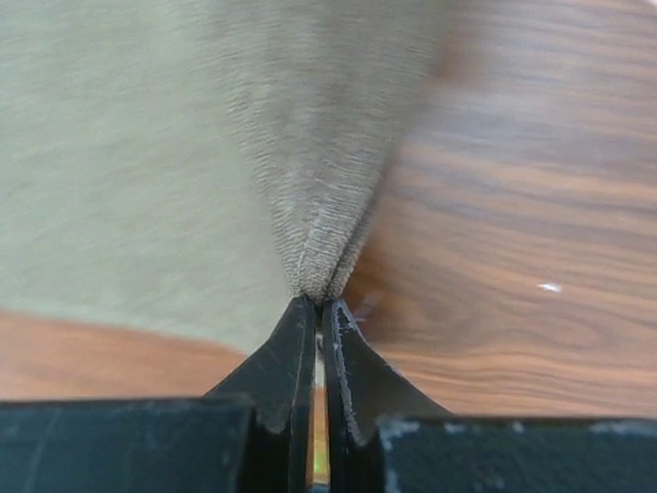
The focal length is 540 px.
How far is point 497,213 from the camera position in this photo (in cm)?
21.2

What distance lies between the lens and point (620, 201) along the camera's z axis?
0.20 metres

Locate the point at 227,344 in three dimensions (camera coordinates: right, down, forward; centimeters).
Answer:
(-5.4, 5.3, 29.0)

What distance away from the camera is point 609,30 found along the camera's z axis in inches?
6.47

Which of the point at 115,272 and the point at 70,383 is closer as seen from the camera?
the point at 115,272

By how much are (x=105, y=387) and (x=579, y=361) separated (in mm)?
276

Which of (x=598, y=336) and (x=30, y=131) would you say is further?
(x=598, y=336)

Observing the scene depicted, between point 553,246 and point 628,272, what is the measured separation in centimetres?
3.4

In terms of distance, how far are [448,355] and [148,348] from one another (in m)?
0.17

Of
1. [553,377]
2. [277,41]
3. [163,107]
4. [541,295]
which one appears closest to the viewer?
[277,41]

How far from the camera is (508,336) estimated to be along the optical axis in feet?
0.83

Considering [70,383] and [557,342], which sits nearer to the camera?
[557,342]

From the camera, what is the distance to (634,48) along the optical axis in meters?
0.17

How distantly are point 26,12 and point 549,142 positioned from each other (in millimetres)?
194

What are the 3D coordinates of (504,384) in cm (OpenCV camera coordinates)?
(9.0, 7.0, 27.5)

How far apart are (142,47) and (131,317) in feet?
0.49

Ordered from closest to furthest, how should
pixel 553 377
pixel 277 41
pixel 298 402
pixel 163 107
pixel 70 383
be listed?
pixel 298 402, pixel 277 41, pixel 163 107, pixel 553 377, pixel 70 383

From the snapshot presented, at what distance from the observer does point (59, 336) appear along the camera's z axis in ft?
1.02

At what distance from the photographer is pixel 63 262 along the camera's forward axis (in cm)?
27.0

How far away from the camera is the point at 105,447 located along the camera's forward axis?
0.03 meters

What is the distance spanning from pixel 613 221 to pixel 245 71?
15.1cm

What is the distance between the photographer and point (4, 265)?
0.28 metres

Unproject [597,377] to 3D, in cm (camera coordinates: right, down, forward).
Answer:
(13.1, 6.4, 26.1)
